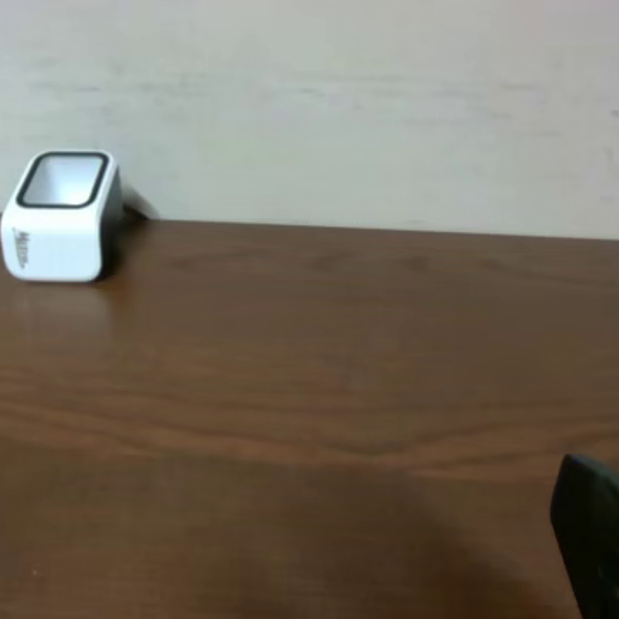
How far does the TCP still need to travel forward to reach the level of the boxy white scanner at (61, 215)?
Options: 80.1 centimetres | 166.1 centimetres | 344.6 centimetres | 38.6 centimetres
38.6 centimetres
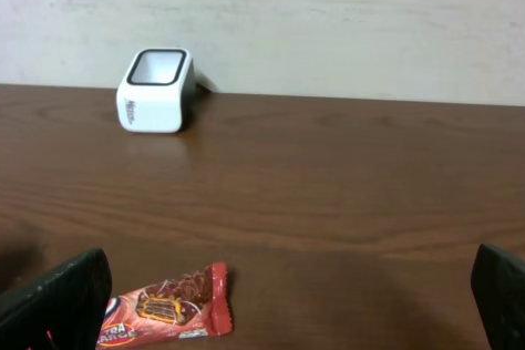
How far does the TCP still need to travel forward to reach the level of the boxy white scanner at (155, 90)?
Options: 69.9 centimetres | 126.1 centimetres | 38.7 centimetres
38.7 centimetres
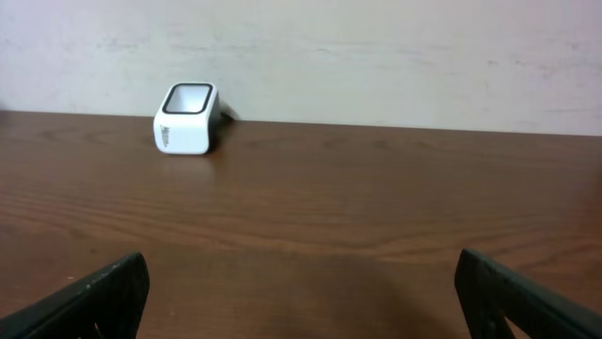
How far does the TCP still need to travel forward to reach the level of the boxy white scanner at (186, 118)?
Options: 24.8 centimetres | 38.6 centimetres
38.6 centimetres
